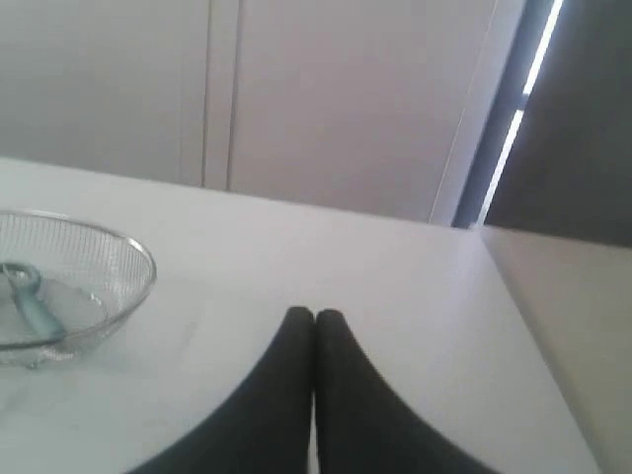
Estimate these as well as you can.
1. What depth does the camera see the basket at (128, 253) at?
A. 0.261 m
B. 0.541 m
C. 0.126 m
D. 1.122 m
B.
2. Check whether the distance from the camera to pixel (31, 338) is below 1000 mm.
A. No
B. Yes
B.
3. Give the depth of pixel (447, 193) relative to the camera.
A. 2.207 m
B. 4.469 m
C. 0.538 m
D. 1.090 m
D.
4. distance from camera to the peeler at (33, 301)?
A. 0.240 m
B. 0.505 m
B.
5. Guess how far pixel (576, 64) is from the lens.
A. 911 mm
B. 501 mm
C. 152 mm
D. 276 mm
A.
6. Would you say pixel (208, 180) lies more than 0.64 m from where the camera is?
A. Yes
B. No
A.
